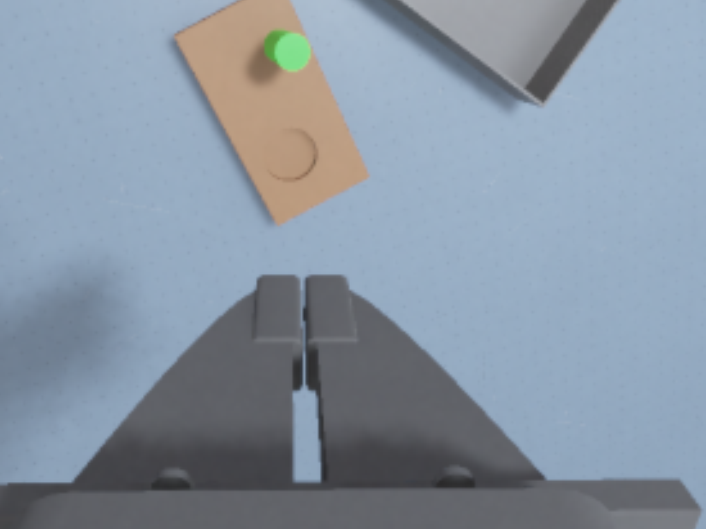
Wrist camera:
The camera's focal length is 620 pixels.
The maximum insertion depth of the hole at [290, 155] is 0.5 centimetres.
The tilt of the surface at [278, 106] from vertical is 90°.
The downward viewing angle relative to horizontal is 61°.
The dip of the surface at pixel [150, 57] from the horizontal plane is 0°.
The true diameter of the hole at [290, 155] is 3.1 centimetres.
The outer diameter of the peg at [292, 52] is 1.7 centimetres.
